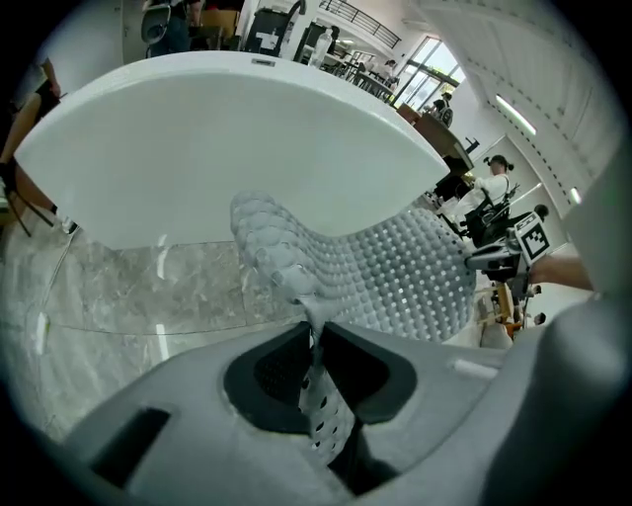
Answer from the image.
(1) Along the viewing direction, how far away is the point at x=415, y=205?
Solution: 140.8 centimetres
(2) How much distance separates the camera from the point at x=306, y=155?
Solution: 32.0 centimetres
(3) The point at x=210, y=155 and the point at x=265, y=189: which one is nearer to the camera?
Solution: the point at x=210, y=155
